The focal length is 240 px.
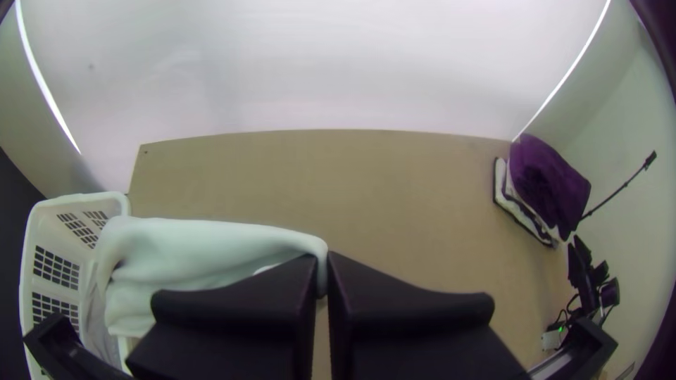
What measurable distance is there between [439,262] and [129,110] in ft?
2.76

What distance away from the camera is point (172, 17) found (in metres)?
0.33

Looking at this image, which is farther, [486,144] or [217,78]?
[486,144]

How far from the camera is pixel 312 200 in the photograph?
1.465ft

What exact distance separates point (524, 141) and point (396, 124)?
0.42 m

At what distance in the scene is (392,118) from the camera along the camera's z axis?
0.73m

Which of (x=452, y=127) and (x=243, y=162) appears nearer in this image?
(x=243, y=162)

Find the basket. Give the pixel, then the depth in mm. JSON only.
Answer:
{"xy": [116, 200], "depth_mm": 355}

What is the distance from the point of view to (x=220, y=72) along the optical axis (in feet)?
1.62

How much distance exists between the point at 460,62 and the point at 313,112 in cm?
49.2

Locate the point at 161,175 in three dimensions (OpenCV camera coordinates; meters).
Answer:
(-0.321, -0.039, 0.414)

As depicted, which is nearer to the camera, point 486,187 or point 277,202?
point 277,202

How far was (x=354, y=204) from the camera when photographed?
0.46 m

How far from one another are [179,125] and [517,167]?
2.980 ft

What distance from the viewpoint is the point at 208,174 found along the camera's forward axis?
43.6cm

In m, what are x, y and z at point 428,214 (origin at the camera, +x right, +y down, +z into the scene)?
(0.228, 0.043, 0.478)

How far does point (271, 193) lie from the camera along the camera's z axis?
0.44m

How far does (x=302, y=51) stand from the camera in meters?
0.50
